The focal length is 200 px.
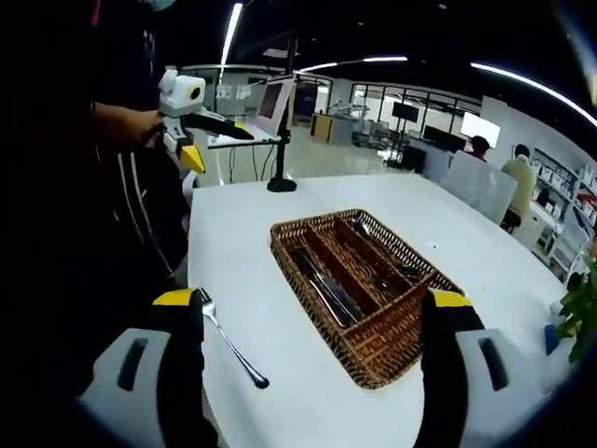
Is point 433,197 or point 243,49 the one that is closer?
point 433,197

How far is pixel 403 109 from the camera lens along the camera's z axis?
3.670 metres

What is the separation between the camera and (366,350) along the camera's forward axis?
22.4cm

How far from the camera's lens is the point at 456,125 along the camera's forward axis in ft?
13.277

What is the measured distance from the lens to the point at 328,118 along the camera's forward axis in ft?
16.523

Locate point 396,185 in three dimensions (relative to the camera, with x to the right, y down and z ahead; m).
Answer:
(0.411, -0.107, 0.855)

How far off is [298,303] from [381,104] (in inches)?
251.05

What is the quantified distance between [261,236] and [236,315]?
20.8cm

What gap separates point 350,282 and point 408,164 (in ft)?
15.474

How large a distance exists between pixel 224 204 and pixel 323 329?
1.438ft

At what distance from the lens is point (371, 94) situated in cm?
542.6

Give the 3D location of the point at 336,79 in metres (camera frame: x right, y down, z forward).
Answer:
(0.914, -4.269, 5.534)

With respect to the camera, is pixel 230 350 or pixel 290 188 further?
pixel 290 188

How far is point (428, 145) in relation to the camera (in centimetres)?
370.8

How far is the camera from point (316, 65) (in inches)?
204.57

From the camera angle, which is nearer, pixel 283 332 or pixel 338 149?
pixel 283 332

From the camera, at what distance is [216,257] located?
36.3cm
